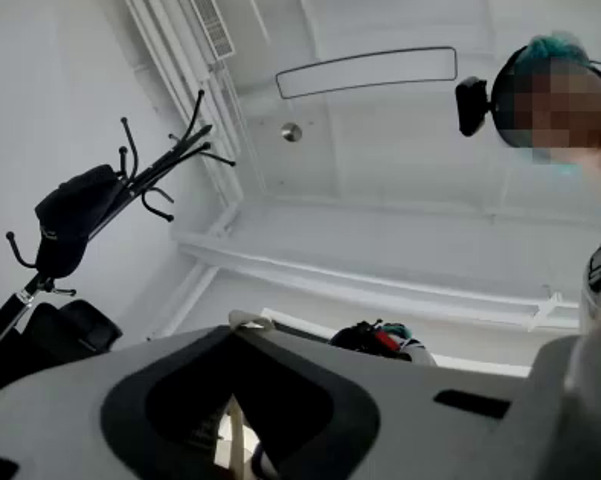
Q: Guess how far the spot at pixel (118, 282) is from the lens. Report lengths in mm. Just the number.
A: 1655
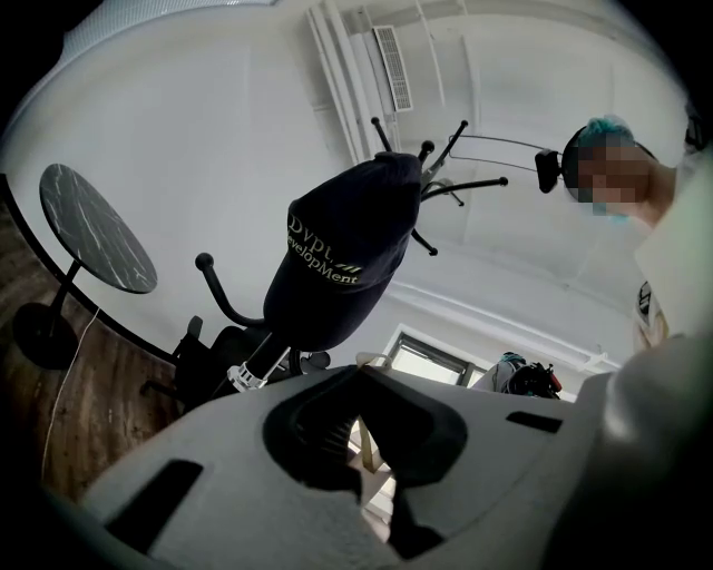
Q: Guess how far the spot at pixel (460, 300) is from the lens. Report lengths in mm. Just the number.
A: 1411
